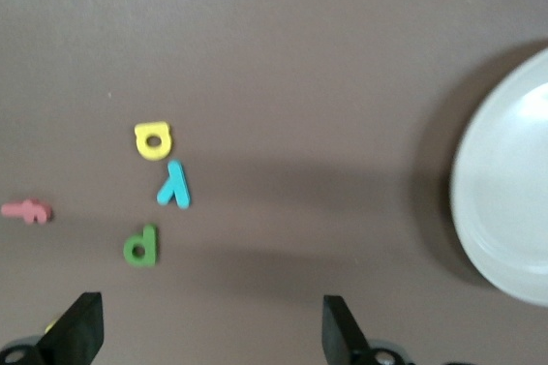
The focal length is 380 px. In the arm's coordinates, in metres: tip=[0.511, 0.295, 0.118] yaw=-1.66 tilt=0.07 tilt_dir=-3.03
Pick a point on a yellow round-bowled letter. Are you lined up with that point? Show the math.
Yellow round-bowled letter: pixel (153, 138)
Going straight down, the gripper lands at: (222, 213)
Error right in the picture ≈ -0.049 m
Error up in the picture ≈ 0.059 m
Picture right, in the arm's axes = (cos(yaw), sin(yaw)) = (cos(-1.66), sin(-1.66)) = (-0.089, -0.996)
Picture up, in the arm's axes = (-sin(yaw), cos(yaw)) = (0.996, -0.089)
Move = error right × picture right + error up × picture up = -0.049 × (-0.089, -0.996) + 0.059 × (0.996, -0.089) = (0.063, 0.044) m
Target = tip + move = (0.511, 0.295) + (0.063, 0.044) = (0.574, 0.339) m
Length of the move = √(0.063² + 0.044²) = 0.077 m
Lined up (within 0.02 m)? 0.077 ≥ 0.02, so no
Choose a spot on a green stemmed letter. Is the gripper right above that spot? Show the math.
Green stemmed letter: pixel (140, 245)
Going straight down, the gripper lands at: (222, 213)
Error right in the picture ≈ -0.063 m
Error up in the picture ≈ -0.023 m
Picture right, in the arm's axes = (cos(yaw), sin(yaw)) = (cos(-1.66), sin(-1.66)) = (-0.089, -0.996)
Picture up, in the arm's axes = (-sin(yaw), cos(yaw)) = (0.996, -0.089)
Move = error right × picture right + error up × picture up = -0.063 × (-0.089, -0.996) + (-0.023) × (0.996, -0.089) = (-0.017, 0.065) m
Target = tip + move = (0.511, 0.295) + (-0.017, 0.065) = (0.494, 0.360) m
Length of the move = √((-0.017)² + 0.065²) = 0.067 m
Lined up (within 0.02 m)? 0.067 ≥ 0.02, so no
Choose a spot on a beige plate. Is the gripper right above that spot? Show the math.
Beige plate: pixel (508, 186)
Going straight down, the gripper lands at: (222, 213)
Error right in the picture ≈ 0.218 m
Error up in the picture ≈ 0.021 m
Picture right, in the arm's axes = (cos(yaw), sin(yaw)) = (cos(-1.66), sin(-1.66)) = (-0.089, -0.996)
Picture up, in the arm's axes = (-sin(yaw), cos(yaw)) = (0.996, -0.089)
Move = error right × picture right + error up × picture up = 0.218 × (-0.089, -0.996) + 0.021 × (0.996, -0.089) = (0.002, -0.219) m
Target = tip + move = (0.511, 0.295) + (0.002, -0.219) = (0.513, 0.076) m
Length of the move = √(0.002² + (-0.219)²) = 0.219 m
Lined up (within 0.02 m)? 0.219 ≥ 0.02, so no
